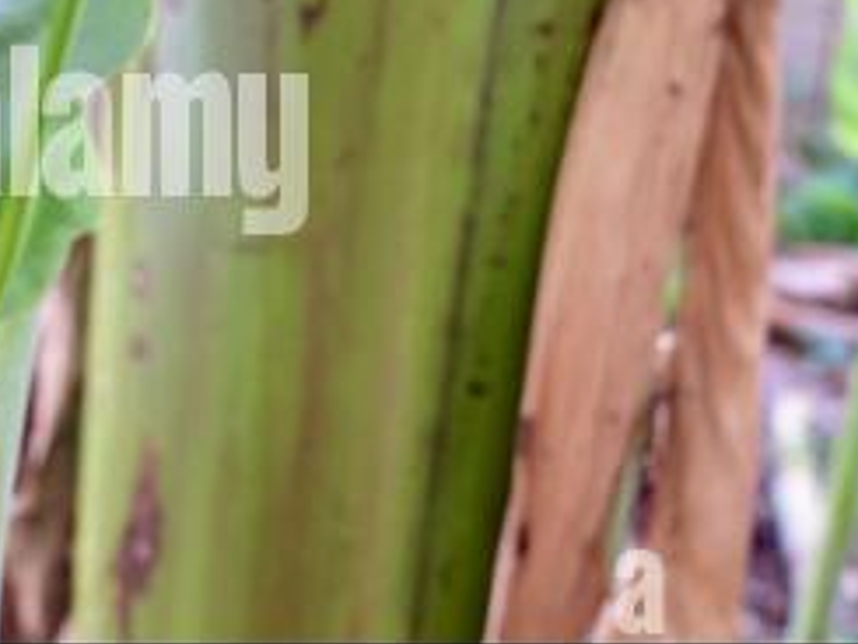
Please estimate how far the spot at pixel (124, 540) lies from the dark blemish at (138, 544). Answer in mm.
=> 6 mm
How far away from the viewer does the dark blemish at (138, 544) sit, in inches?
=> 33.5 in
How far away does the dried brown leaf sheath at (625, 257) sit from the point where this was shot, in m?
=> 0.787 m
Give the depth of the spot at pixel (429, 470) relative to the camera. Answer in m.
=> 0.833 m
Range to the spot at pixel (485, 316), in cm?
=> 82.3 cm
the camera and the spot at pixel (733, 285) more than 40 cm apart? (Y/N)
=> Y
